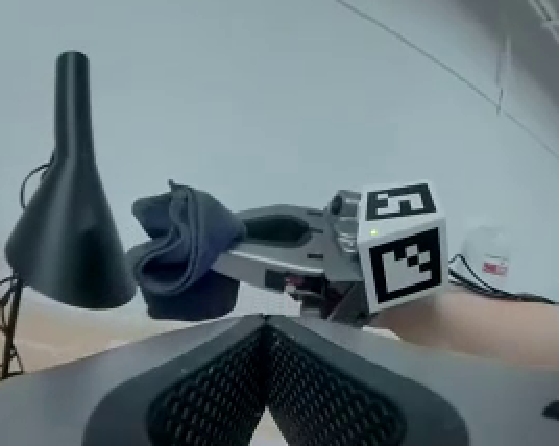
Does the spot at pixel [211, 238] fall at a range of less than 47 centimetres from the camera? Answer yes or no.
yes
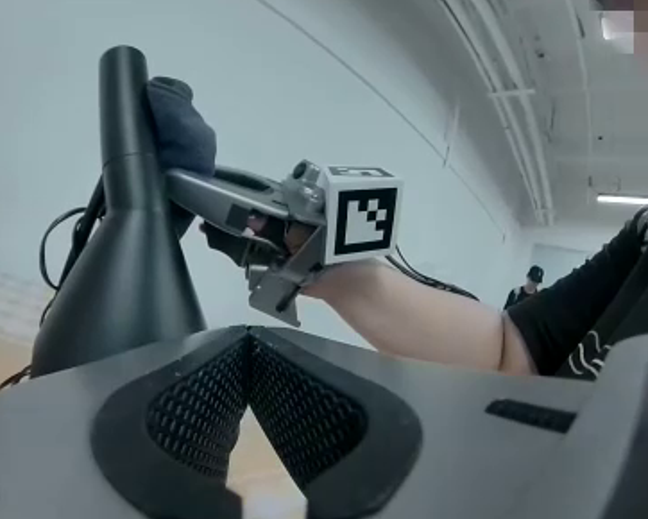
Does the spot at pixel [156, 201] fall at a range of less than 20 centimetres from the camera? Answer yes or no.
yes
